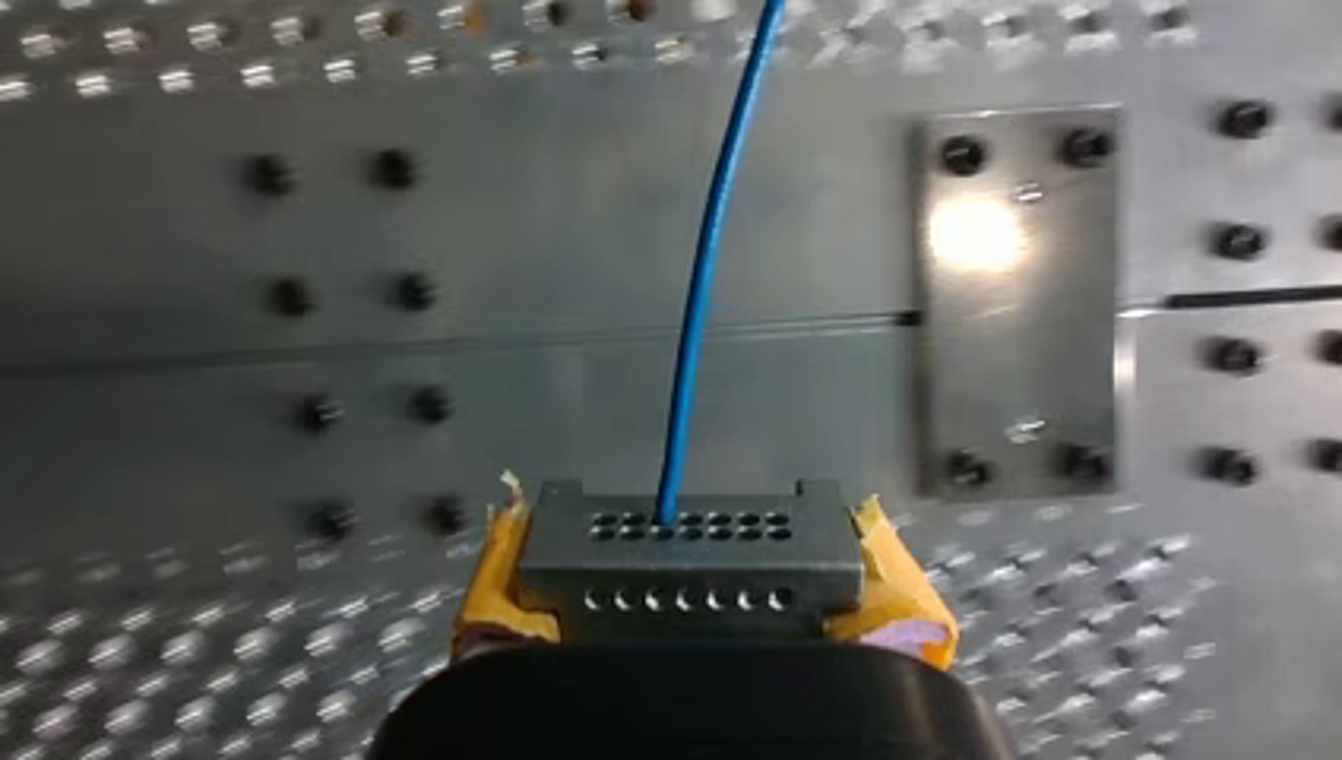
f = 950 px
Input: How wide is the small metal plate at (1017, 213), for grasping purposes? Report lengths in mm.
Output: 47 mm
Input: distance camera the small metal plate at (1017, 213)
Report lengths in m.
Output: 0.238 m
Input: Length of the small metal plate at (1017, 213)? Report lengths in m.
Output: 0.098 m
